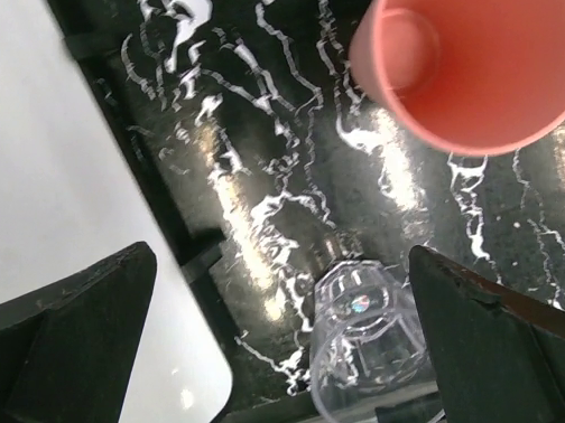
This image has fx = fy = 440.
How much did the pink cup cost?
I can't tell its price from the photo.
Kindly provide the distance between pixel (344, 113) and the pink cup near (489, 36). [mm] Return JSON.
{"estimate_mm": 98}
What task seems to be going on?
Picking up a clear cup
How much distance separates the camera from pixel (540, 127) in mm? Return JSON.
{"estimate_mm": 163}
hey which is further back, pixel (344, 113) or the pink cup near (489, 36)
Return JSON.
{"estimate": "pixel (344, 113)"}
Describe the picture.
Two dark gripper fingers are near a clear cup on a black marble-patterned surface, with a pink cup at the upper right and a white object on the left.
Quick check: how far is pixel (540, 127) from pixel (161, 290) in mm? Return JSON.
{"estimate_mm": 221}
